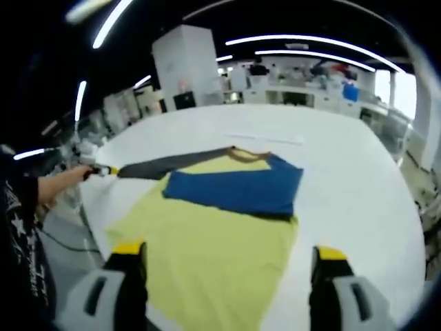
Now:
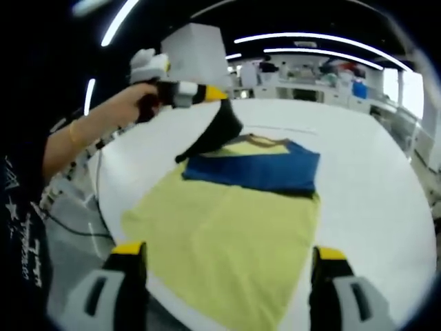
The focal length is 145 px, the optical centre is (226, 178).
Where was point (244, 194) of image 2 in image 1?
[221, 216]
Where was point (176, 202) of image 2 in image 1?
[156, 222]
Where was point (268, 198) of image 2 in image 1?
[244, 222]
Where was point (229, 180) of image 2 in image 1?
[207, 200]
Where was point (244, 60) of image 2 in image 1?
[235, 62]
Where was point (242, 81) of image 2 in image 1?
[232, 84]
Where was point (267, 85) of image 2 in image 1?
[256, 89]
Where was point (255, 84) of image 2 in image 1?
[244, 87]
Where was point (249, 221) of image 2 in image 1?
[223, 246]
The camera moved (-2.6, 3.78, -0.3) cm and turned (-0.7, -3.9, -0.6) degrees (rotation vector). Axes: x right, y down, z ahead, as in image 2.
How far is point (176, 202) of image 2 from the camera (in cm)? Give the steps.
Match in image 1: (156, 222)
Lens distortion: too large to triangulate
Estimated depth ~ 28.3 cm
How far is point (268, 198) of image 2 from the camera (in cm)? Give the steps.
Match in image 1: (244, 222)
Lens distortion: small
With the camera's turn undone = (244, 222) rotated by (0.7, 3.9, 0.6) degrees = (254, 221)
Shift in y = 221 - 198 = 23 px
Pixels from centre = 221 - 178 = 43 px
Depth = (focal length * move down - pixels from centre * move ahead) / shift = (145 * 3.78 - 43 * (-0.3)) / 23 = (548.1 - (-12.9)) / 23 = 561 / 23 = 24.4 cm
